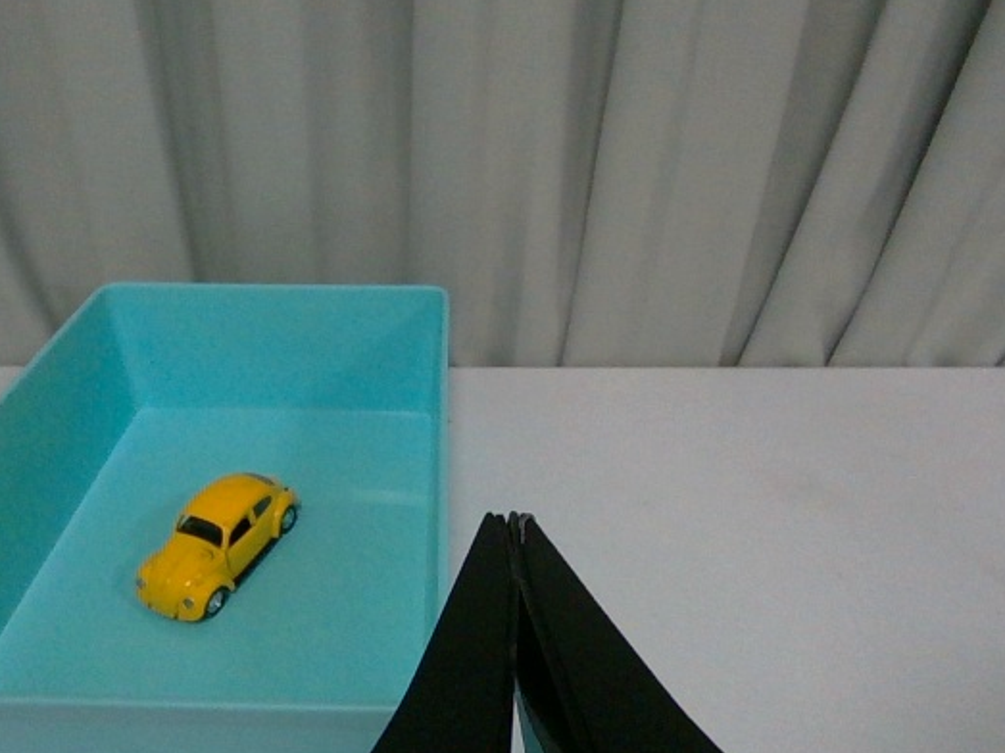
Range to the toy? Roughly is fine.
~41cm.
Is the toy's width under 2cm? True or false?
False.
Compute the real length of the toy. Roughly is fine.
~9cm.
